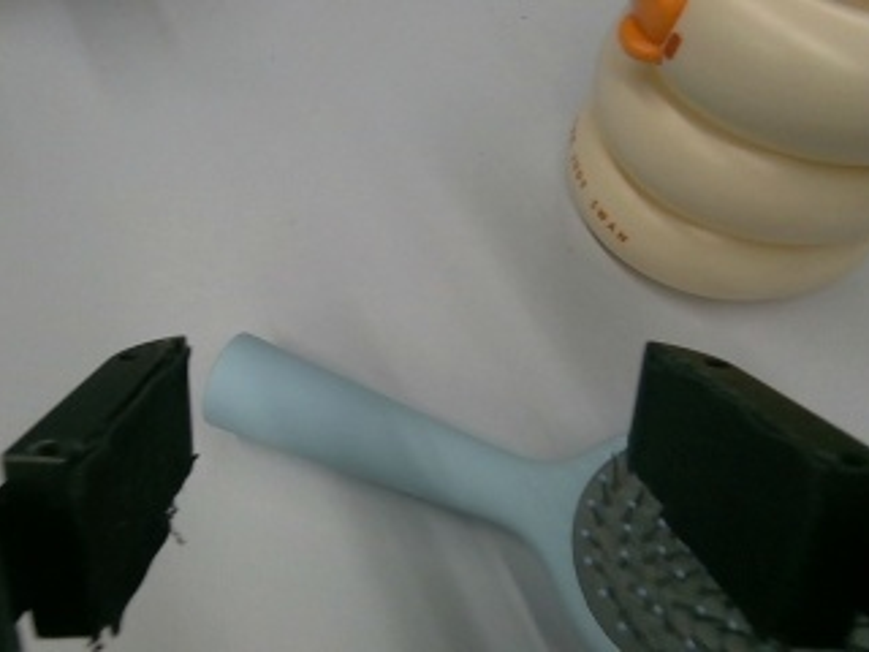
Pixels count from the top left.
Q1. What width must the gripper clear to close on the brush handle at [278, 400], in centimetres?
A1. 2.5 cm

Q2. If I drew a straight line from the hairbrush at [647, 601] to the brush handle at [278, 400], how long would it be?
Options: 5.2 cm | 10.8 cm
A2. 10.8 cm

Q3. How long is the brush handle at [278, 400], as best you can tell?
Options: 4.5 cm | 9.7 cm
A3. 9.7 cm

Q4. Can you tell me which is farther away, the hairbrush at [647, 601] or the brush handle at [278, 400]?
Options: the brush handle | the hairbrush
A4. the brush handle

